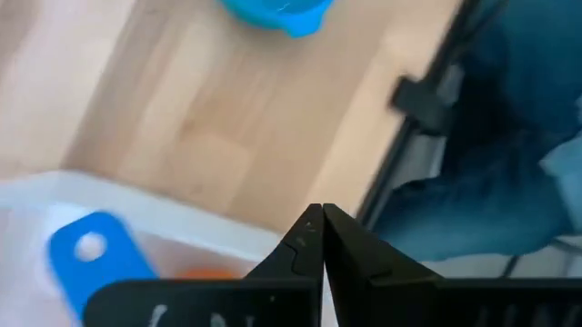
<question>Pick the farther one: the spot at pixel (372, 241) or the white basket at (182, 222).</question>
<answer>white basket at (182, 222)</answer>
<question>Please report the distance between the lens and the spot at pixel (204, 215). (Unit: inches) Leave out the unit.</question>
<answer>7.6</answer>
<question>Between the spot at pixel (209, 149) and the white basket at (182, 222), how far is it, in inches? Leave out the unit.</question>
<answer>2.0</answer>
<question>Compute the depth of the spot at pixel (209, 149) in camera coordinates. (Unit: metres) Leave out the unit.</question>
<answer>0.184</answer>
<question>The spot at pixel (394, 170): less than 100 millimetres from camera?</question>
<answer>no</answer>
